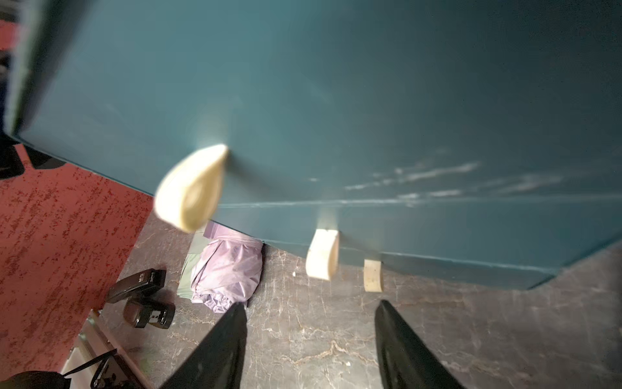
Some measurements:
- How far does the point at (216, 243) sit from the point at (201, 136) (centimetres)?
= 22.5
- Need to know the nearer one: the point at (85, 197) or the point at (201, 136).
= point at (201, 136)
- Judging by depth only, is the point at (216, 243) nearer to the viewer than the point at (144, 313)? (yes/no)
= Yes.
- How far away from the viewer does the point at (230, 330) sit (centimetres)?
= 7.3
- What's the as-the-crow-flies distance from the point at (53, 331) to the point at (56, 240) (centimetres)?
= 18.0
